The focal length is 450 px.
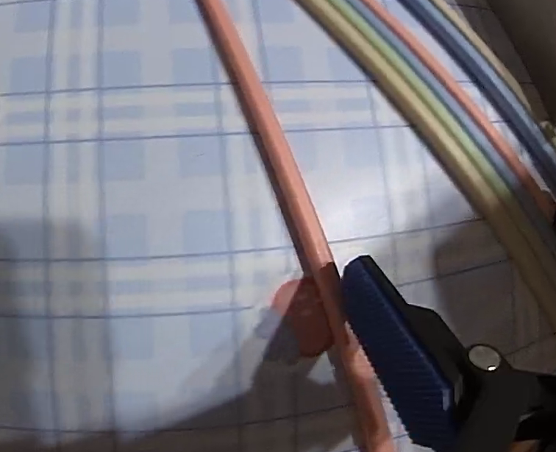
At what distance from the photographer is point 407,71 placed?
5.68 inches

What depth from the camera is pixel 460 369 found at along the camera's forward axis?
8.1 centimetres

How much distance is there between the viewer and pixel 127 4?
0.414 feet

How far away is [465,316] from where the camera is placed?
145mm

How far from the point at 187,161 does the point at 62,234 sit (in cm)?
4.1

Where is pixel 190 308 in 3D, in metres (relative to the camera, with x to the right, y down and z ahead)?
(-0.023, 0.023, 0.122)

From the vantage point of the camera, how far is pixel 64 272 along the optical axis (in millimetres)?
114

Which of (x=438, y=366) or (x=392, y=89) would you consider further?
(x=392, y=89)

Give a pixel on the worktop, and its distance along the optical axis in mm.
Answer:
[30,21], 117 mm

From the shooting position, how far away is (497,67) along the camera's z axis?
156 millimetres

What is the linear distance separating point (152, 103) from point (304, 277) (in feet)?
0.221

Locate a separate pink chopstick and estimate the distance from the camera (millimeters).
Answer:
(237, 80), 133 millimeters

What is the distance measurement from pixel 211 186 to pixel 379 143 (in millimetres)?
56

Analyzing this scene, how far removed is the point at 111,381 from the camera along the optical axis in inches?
4.50

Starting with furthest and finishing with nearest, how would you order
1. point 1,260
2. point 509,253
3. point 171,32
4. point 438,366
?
1. point 509,253
2. point 171,32
3. point 1,260
4. point 438,366

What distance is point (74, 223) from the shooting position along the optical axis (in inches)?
4.56

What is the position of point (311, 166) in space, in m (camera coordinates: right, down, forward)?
(0.010, -0.017, 0.136)

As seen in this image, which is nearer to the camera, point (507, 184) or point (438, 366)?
point (438, 366)

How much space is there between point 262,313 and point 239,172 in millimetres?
41
